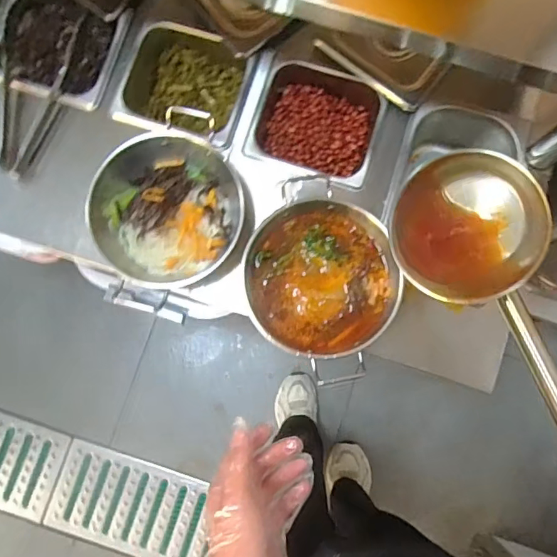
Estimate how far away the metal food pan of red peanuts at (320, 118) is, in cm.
69.7
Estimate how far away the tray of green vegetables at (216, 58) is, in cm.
71.5
